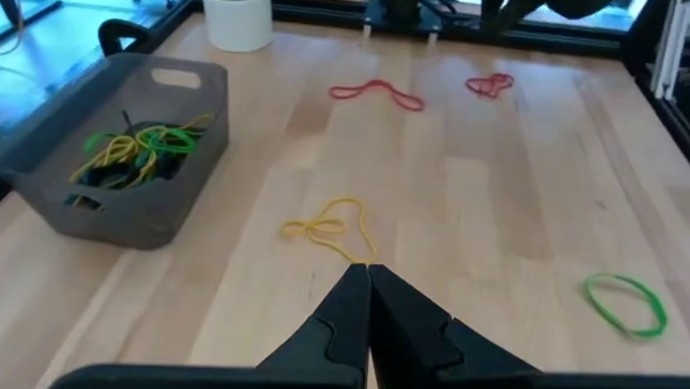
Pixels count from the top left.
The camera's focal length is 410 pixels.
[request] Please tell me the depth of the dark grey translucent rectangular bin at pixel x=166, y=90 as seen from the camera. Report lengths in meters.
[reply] About 0.459 meters.
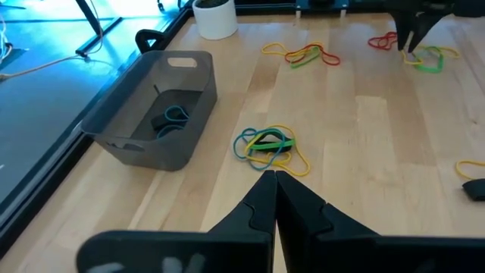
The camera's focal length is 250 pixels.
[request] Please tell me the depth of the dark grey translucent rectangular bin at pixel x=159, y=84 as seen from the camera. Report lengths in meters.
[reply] About 0.473 meters.
